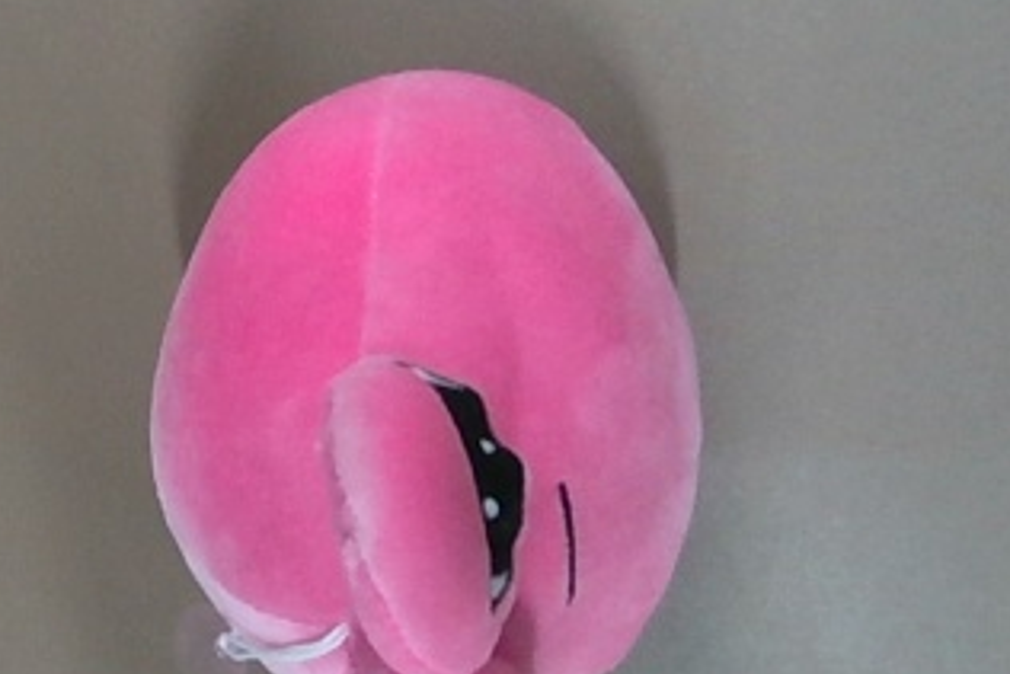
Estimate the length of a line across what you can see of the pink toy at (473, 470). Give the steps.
True size ~ 14.0 cm
Edges: (206, 586), (696, 374)
Size in pixels = sqrt((696 - 206)**2 + (586 - 374)**2) = 534 px
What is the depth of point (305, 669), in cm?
31.0
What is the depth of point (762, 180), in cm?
37.0
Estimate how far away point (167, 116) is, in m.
0.41
